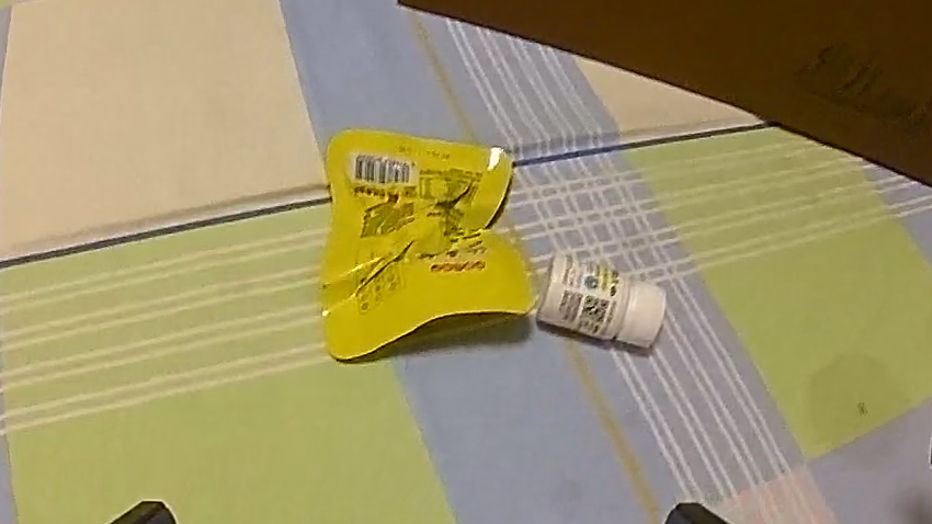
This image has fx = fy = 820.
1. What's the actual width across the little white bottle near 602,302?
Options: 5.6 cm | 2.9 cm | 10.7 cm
2.9 cm
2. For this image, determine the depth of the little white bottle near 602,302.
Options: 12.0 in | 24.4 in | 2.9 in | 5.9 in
12.0 in
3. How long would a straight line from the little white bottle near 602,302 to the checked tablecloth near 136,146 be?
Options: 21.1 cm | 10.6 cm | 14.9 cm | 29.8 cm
21.1 cm
